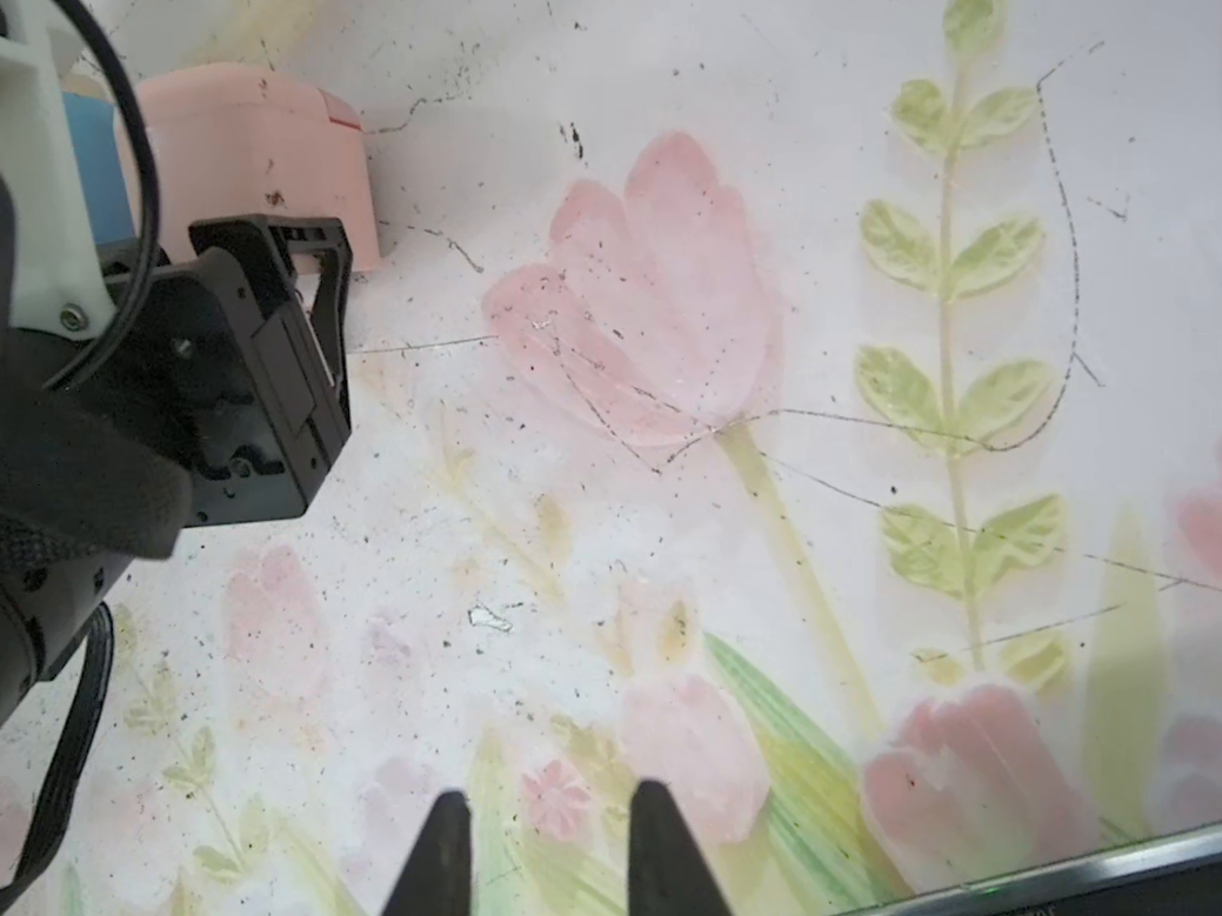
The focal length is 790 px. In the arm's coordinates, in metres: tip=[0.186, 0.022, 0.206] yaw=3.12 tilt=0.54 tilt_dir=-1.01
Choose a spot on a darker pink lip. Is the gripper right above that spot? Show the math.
Darker pink lip: pixel (336, 115)
Going straight down, the gripper lands at: (716, 527)
Gap right in the image ~ -0.133 m
Gap up in the image ~ 0.138 m
Image right, in the arm's axes = (cos(yaw), sin(yaw)) = (cos(3.12), sin(3.12)) = (-1.000, 0.022)
Image up, in the arm's axes = (-sin(yaw), cos(yaw)) = (-0.022, -1.000)
Move = gap right * image right + gap up * image up = -0.133 * (-1.000, 0.022) + 0.138 * (-0.022, -1.000) = (0.130, -0.141) m
Goal = tip + move = (0.186, 0.022) + (0.130, -0.141) = (0.316, -0.119) m
Distance to move = sqrt(0.130**2 + (-0.141)**2) = 0.192 m
Lined up (within 0.02 m)? 0.192 >= 0.02, so no
